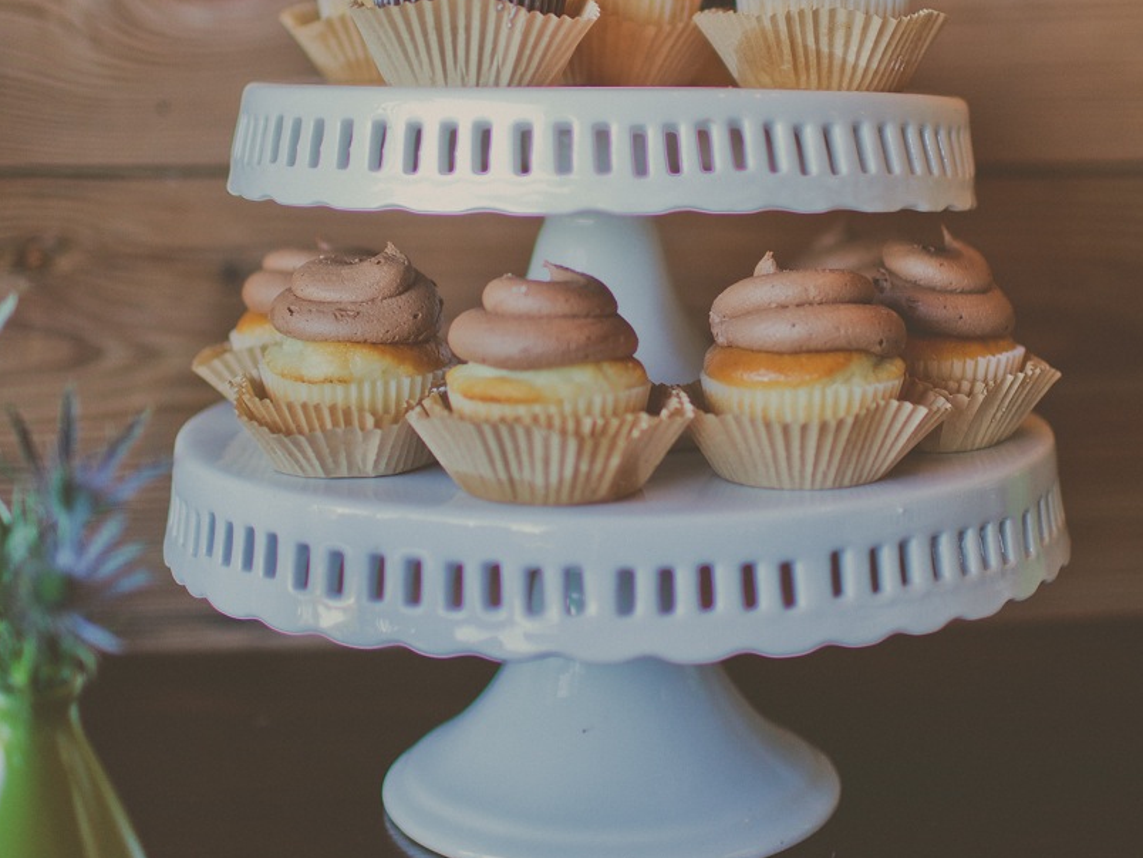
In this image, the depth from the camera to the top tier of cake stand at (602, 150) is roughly 32 in.
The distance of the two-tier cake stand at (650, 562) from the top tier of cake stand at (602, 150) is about 5 in.
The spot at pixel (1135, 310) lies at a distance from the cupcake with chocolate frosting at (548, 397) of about 16 in.
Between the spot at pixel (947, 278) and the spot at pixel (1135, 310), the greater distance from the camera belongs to the spot at pixel (1135, 310).
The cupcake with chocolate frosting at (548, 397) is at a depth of 32 in.
